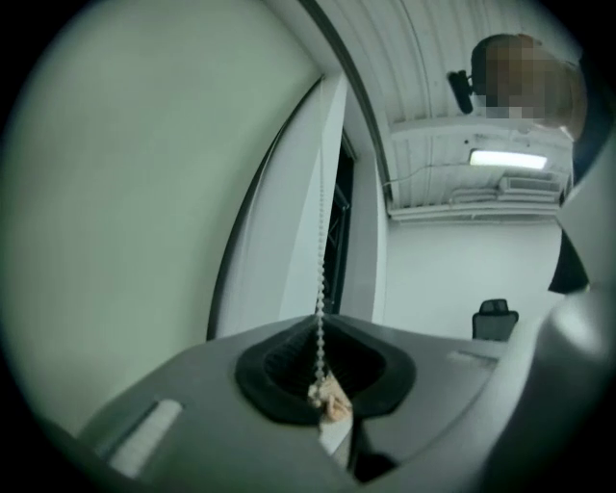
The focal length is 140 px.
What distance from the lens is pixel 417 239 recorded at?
6.850 feet

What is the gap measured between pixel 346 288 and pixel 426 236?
6.575 feet

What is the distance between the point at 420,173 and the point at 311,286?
2242 mm

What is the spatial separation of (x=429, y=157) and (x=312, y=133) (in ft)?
6.267

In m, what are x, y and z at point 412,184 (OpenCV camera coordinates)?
(1.461, -0.897, 1.806)

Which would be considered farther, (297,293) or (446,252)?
(446,252)

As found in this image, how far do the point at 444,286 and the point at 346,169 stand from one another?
214.1 centimetres

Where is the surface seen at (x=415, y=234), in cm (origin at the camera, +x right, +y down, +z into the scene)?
(170.0, -17.6, 212.8)

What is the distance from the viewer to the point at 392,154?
129.5 centimetres

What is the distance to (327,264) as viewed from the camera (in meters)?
1.034

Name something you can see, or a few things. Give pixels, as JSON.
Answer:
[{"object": "bead chain", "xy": [320, 260]}]

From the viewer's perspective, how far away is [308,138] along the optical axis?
0.309 m

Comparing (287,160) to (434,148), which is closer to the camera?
(287,160)

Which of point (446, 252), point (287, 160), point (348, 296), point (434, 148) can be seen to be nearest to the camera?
point (287, 160)

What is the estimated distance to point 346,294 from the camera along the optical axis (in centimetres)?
93.1

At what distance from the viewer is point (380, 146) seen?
1352 millimetres

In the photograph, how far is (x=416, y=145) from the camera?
1256 millimetres

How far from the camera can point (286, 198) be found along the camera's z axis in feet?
0.820
